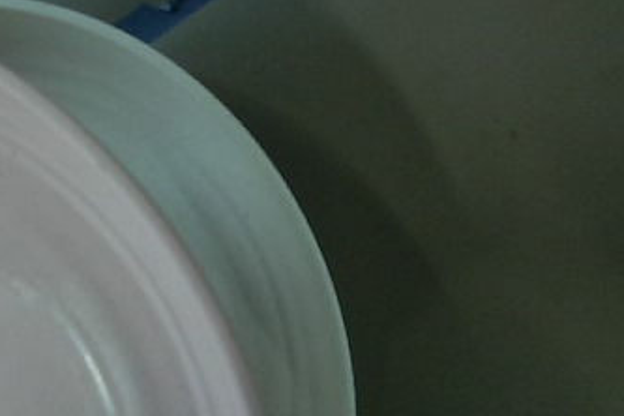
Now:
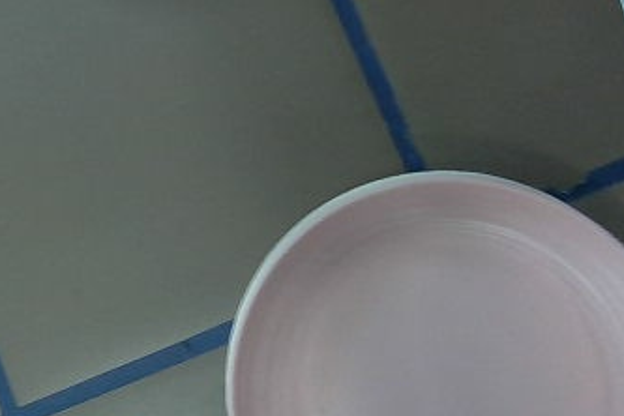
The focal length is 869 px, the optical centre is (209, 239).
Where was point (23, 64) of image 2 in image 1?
out of view
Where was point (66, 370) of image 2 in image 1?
out of view
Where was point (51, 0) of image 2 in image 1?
out of view
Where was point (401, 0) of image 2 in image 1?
out of view
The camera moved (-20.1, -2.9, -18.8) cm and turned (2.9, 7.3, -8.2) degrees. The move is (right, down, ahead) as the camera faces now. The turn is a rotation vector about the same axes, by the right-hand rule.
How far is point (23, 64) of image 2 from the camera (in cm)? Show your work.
Match in image 1: out of view, so can't triangulate
Depth ≈ 46.6 cm
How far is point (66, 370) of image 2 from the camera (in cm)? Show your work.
Match in image 1: out of view, so can't triangulate
Depth ≈ 45.6 cm
